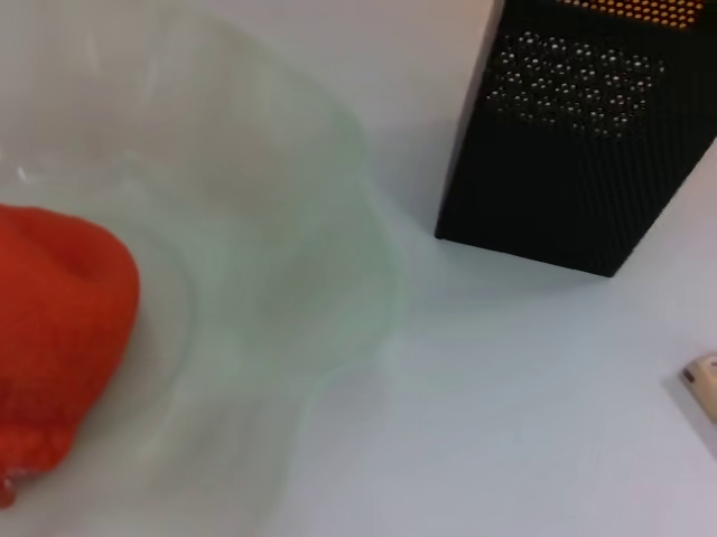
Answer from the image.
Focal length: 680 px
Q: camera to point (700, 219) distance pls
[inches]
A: Roughly 11.4 in
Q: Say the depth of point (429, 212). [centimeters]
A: Roughly 28.2 cm
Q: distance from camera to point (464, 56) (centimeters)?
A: Roughly 33.6 cm
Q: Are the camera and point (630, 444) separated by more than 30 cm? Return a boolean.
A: False
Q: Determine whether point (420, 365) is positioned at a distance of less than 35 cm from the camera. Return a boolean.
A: True
